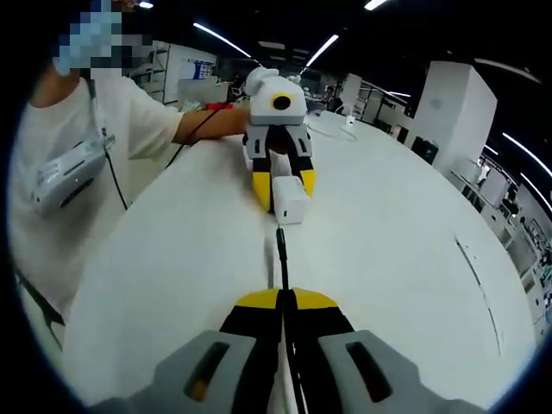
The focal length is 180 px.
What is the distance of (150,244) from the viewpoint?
0.138 metres

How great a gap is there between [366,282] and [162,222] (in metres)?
0.222

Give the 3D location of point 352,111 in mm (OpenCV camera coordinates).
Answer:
(2265, -3414, 5357)

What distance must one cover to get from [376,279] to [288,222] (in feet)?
0.378

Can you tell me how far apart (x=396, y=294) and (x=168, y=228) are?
0.811 ft

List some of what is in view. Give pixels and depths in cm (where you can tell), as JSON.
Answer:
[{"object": "adapter", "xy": [289, 200], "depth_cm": 18.3}, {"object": "white shirt", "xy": [84, 226]}]

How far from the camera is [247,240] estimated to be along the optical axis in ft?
0.573

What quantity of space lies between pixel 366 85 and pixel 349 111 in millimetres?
1197

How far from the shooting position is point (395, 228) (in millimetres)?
246

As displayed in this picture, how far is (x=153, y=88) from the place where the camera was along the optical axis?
9.874ft

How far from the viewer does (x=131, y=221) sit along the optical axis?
0.491 feet

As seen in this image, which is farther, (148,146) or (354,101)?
(354,101)

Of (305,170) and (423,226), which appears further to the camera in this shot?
(423,226)

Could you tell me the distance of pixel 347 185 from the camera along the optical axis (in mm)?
321

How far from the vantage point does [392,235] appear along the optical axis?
0.757 ft

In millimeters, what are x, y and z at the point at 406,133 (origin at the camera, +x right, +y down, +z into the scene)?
(2327, -1499, 2750)

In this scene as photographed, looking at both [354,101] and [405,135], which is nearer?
[405,135]

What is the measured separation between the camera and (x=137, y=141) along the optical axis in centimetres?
26.0
